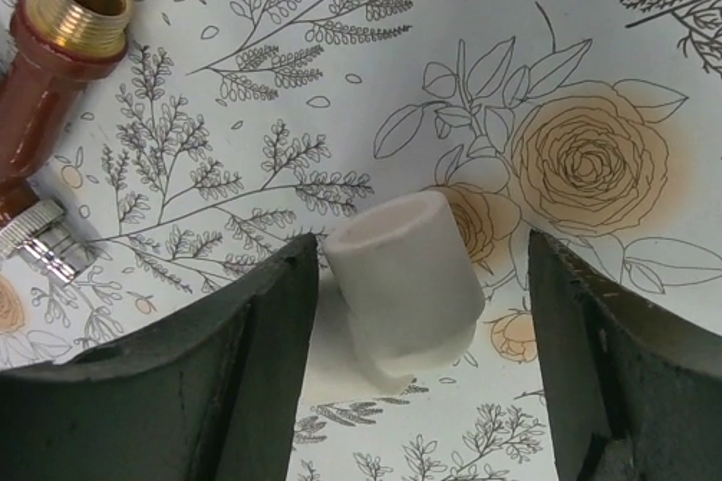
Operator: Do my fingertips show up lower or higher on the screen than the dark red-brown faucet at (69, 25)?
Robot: lower
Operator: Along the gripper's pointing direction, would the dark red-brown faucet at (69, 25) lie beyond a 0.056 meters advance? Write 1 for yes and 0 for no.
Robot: 0
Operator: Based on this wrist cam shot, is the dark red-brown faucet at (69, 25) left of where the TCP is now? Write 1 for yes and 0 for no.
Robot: 1
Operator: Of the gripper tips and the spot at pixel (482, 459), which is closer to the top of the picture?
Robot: the gripper tips
